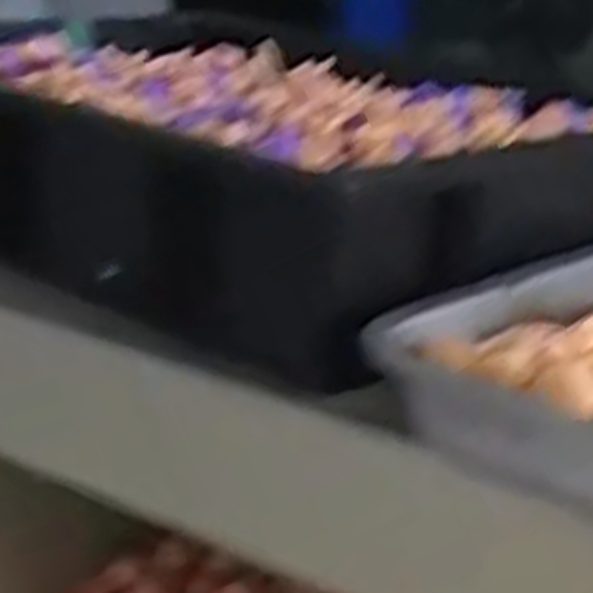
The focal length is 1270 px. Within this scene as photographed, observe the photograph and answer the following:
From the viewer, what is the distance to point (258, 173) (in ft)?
1.625

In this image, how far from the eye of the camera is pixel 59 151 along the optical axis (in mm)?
575

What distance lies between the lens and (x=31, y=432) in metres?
0.579

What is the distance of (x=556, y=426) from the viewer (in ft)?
1.295

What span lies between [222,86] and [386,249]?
360 millimetres

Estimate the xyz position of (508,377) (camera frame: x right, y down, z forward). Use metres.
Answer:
(0.069, 0.026, 0.409)

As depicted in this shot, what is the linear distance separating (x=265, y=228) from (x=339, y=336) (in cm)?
5.6

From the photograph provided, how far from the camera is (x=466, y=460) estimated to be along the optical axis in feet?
1.421

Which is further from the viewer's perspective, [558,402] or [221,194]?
[221,194]

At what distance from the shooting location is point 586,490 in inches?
16.27

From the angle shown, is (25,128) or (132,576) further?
(132,576)

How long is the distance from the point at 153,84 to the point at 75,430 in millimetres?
306

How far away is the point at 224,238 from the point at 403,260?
0.261 feet

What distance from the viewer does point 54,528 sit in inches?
30.20

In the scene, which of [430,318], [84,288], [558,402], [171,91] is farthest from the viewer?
[171,91]

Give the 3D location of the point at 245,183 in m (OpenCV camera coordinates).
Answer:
(-0.019, -0.044, 0.498)

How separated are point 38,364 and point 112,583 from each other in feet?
0.928

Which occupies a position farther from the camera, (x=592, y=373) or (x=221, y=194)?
(x=221, y=194)

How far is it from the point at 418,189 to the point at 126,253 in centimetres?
14.8

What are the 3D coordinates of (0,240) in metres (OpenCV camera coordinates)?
(-0.142, -0.027, 0.623)

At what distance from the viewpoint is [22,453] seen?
1.908ft

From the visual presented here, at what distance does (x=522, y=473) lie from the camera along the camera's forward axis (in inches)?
16.74

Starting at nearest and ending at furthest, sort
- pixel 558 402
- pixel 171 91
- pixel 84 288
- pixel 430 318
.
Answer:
pixel 558 402
pixel 430 318
pixel 84 288
pixel 171 91
